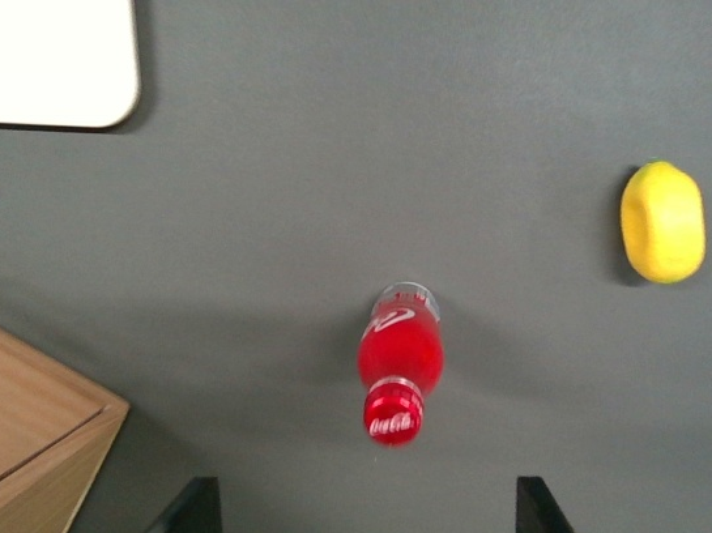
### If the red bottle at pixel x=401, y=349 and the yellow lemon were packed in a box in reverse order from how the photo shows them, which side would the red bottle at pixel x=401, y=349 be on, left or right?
right

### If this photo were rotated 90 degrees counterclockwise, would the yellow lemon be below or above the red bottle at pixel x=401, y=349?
above

